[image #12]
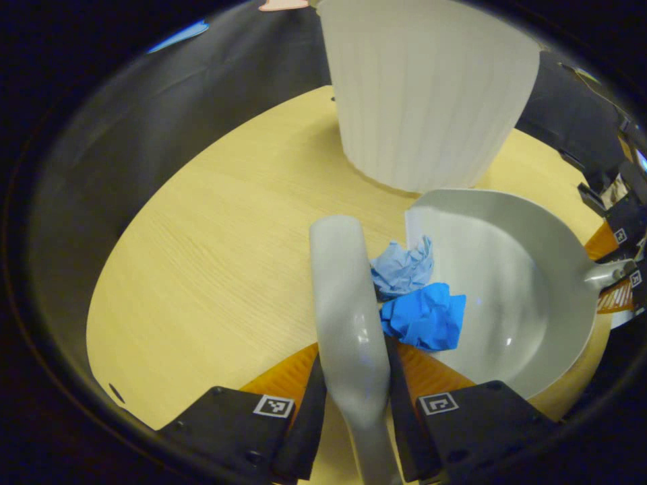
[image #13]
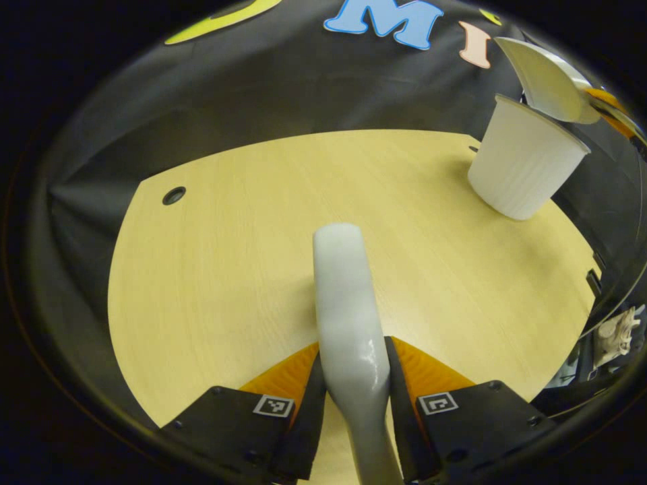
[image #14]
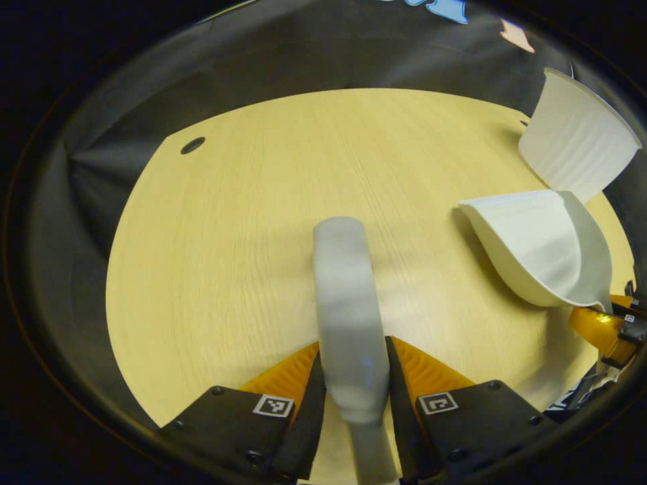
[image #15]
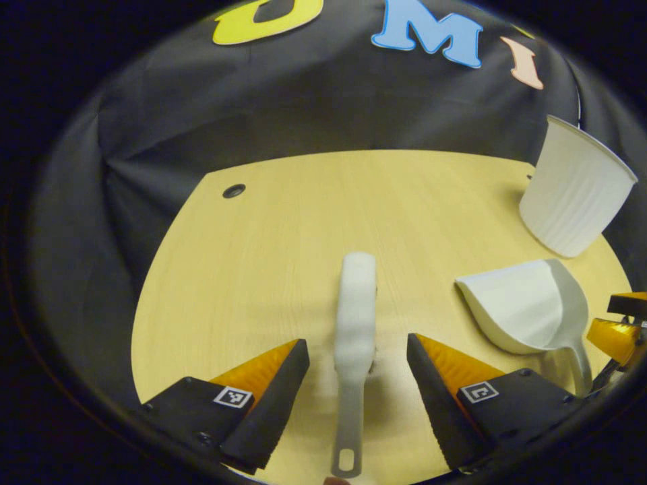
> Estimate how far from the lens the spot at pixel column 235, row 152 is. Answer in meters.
0.530 m
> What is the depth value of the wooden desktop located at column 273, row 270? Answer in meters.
0.301 m
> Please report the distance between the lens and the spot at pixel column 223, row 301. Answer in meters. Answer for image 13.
0.257 m
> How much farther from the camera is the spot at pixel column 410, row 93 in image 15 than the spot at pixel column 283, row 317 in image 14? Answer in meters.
0.237 m
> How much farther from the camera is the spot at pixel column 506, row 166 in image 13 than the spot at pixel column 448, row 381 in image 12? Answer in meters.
0.236 m
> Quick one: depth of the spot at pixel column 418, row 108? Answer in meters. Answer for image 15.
0.427 m
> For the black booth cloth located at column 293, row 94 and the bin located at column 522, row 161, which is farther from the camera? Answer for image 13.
The black booth cloth
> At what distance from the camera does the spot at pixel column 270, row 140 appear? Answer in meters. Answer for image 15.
0.513 m
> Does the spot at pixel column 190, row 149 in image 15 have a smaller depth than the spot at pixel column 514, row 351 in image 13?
No
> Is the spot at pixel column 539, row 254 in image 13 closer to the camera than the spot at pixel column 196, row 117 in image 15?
Yes
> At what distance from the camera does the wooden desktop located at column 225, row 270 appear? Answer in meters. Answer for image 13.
0.289 m
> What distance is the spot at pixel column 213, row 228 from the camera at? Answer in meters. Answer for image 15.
0.386 m
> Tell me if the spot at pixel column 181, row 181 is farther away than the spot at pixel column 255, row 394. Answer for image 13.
Yes
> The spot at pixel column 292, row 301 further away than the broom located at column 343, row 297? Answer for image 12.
Yes
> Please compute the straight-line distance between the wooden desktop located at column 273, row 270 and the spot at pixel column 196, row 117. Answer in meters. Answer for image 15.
0.543 m
